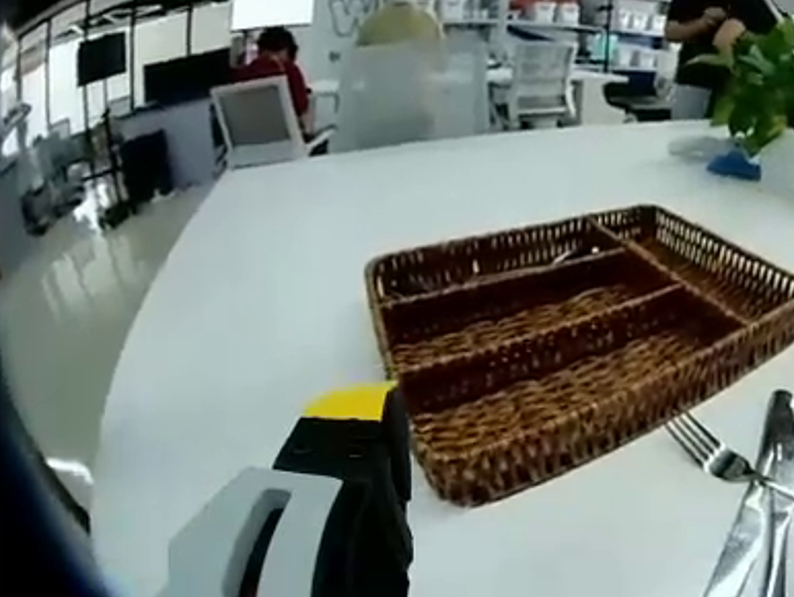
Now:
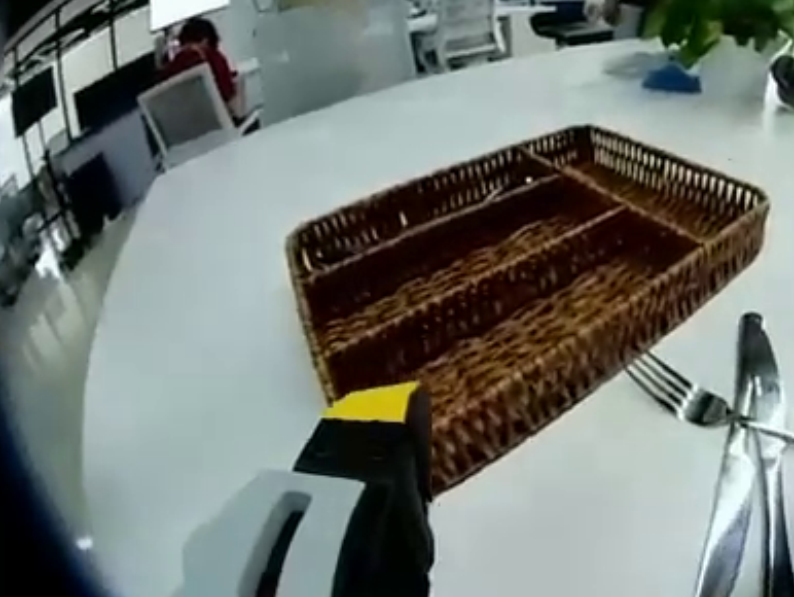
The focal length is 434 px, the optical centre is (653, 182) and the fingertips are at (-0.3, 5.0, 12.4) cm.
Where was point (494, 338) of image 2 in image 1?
[550, 384]
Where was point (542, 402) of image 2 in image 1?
[587, 441]
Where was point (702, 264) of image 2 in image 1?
[744, 343]
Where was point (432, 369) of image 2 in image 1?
[491, 401]
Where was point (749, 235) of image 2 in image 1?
[789, 321]
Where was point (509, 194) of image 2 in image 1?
[576, 260]
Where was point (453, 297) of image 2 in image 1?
[520, 343]
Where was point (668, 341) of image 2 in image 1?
[706, 406]
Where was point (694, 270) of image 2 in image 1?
[736, 347]
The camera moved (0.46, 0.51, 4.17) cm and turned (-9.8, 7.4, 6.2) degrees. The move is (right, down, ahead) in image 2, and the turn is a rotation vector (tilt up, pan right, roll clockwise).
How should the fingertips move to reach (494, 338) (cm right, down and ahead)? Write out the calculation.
In image 1: (550, 384)
Lens distortion: too large to triangulate
Estimated depth ≈ 26.3 cm
Right of the camera ≈ -10.6 cm
Down from the camera ≈ 10.4 cm
Offset = (right, down, depth) - fingertips = (-10.6, 10.4, 26.3) - (-0.3, 5.0, 12.4) = (-10.3, 5.4, 13.9) cm
Would closing now pinch that exact spot? no
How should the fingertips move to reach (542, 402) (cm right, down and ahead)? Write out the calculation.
In image 1: (587, 441)
Lens distortion: too large to triangulate
Estimated depth ≈ 20.7 cm
Right of the camera ≈ -6.0 cm
Down from the camera ≈ 11.8 cm
Offset = (right, down, depth) - fingertips = (-6.0, 11.8, 20.7) - (-0.3, 5.0, 12.4) = (-5.7, 6.8, 8.3) cm
Would closing now pinch that exact spot? no
